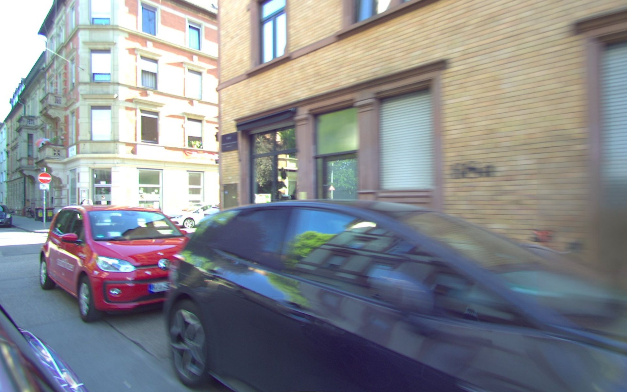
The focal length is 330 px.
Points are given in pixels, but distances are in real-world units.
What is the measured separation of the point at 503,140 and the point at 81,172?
22.6 metres

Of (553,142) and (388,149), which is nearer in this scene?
(553,142)

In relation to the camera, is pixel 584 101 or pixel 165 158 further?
pixel 165 158

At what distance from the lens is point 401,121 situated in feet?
20.3

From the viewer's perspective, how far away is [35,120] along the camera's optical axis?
29259 mm

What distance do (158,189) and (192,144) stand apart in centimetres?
490

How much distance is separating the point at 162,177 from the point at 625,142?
884 inches

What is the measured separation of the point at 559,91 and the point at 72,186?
25.9m

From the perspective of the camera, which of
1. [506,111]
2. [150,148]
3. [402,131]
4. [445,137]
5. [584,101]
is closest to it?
[584,101]

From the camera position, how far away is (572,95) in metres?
4.35

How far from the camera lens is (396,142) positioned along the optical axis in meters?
6.31

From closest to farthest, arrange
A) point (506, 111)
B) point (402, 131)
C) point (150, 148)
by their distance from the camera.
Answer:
point (506, 111) < point (402, 131) < point (150, 148)

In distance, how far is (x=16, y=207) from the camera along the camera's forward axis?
37704 millimetres

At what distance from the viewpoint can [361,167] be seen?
21.7ft

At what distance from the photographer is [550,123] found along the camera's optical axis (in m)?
4.56

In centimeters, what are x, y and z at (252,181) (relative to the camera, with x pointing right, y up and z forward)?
(-160, 38, 927)

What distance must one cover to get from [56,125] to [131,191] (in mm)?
9563

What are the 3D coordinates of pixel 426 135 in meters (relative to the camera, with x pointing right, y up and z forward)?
(2.13, 1.04, 5.91)

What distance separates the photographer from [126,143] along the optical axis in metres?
20.3

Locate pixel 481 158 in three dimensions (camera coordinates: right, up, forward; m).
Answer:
(2.76, 0.57, 5.20)

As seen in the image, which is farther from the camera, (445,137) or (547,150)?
(445,137)

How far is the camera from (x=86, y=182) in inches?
787

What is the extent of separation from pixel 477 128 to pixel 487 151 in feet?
1.31
